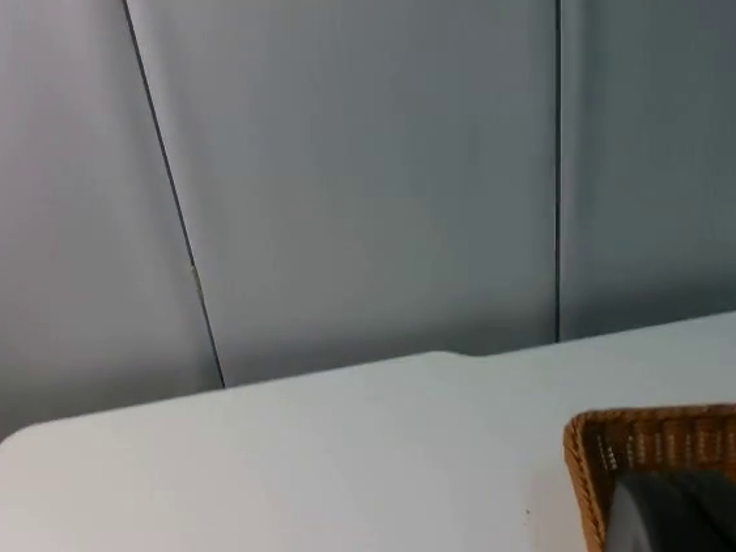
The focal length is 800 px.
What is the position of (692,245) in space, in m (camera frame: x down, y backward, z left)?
(-0.035, -0.921, -0.369)

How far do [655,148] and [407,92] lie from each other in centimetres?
27.6

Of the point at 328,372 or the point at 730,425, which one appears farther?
the point at 328,372

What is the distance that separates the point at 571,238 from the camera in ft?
2.937

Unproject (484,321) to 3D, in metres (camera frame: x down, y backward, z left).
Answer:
(0.053, -0.935, -0.136)

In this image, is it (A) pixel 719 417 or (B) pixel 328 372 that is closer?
(A) pixel 719 417

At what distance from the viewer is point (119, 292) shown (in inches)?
34.09

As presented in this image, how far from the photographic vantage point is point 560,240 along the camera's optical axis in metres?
0.896

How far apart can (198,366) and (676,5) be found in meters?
0.628

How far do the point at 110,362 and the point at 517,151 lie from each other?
506 millimetres

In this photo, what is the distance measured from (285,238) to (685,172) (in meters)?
0.437

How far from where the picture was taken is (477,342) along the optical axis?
947mm

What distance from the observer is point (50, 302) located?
2.825 feet

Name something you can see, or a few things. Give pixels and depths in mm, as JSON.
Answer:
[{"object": "basket", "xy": [651, 446], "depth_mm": 634}]

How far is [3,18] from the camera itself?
0.715 metres

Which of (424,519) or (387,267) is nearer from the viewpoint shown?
(424,519)

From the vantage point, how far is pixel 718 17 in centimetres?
79.2

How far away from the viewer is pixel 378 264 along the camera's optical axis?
2.904 feet
